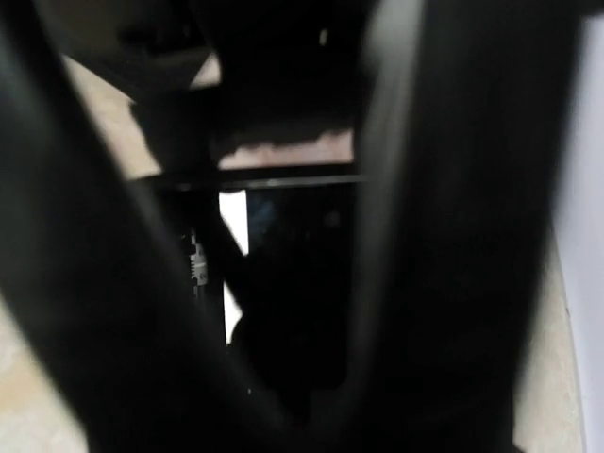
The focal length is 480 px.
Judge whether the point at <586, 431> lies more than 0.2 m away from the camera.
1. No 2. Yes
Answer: 2.
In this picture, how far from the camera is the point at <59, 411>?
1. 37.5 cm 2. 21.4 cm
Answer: 2.
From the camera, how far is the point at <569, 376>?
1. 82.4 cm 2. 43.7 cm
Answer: 2.
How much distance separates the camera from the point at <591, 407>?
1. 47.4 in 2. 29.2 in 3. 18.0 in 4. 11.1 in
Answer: 3.
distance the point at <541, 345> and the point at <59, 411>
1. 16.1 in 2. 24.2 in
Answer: 1.
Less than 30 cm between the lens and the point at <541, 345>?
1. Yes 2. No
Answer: 2.
